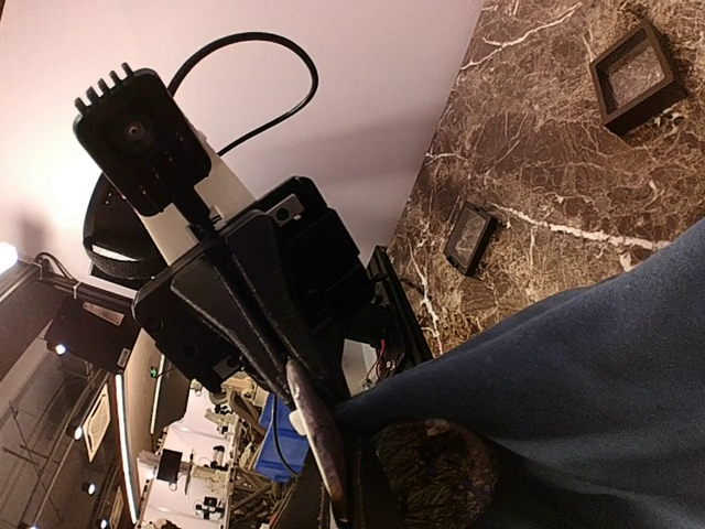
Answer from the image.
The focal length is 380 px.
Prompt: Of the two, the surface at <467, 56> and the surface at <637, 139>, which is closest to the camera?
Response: the surface at <637, 139>

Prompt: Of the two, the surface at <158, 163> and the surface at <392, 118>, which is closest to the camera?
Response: the surface at <158, 163>

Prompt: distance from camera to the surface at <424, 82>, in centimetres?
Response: 57.1 cm

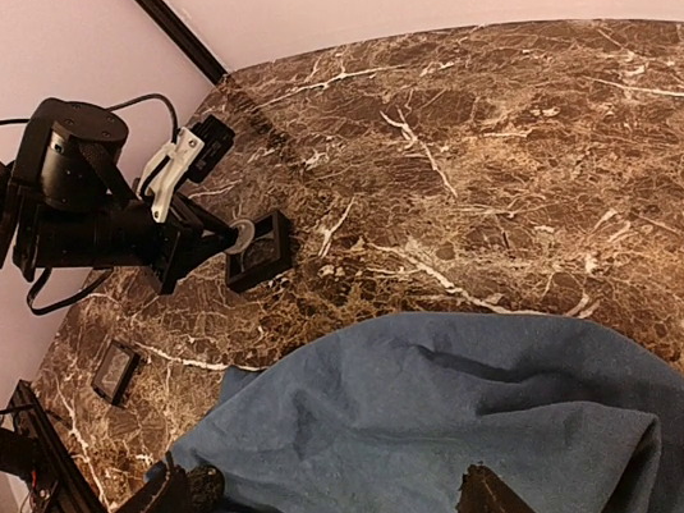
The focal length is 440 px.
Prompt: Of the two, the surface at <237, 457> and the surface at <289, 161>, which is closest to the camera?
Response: the surface at <237, 457>

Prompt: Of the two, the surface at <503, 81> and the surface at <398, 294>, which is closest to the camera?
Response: the surface at <398, 294>

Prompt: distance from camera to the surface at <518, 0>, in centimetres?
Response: 43.3 cm

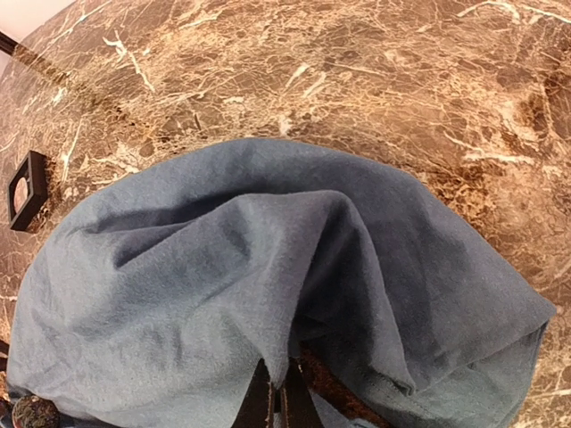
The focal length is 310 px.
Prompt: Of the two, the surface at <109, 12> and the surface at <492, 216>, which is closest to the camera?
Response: the surface at <492, 216>

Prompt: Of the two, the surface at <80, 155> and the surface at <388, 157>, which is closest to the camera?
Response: the surface at <388, 157>

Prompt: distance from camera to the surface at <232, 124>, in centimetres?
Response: 20.3 cm

